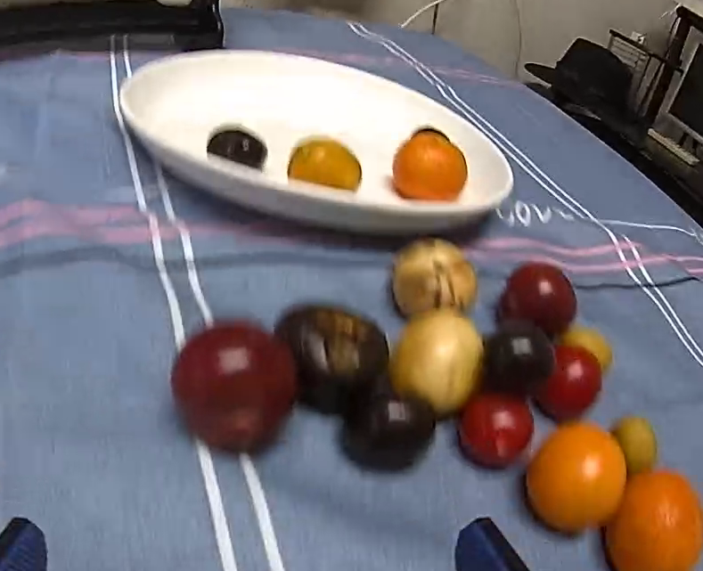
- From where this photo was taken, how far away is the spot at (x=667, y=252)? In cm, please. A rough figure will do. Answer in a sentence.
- The z-distance from the camera to the spot at (x=667, y=252) is 39 centimetres.
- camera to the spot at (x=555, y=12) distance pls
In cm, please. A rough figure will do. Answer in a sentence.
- The spot at (x=555, y=12) has a depth from the camera of 133 centimetres.
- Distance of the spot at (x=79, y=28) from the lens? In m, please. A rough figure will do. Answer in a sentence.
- The estimated depth of the spot at (x=79, y=28) from the camera is 0.43 metres.
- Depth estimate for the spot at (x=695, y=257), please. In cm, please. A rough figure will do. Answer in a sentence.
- Measured from the camera, the spot at (x=695, y=257) is 41 centimetres away.
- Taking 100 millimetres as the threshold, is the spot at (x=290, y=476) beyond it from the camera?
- yes
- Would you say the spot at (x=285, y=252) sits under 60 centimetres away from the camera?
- yes
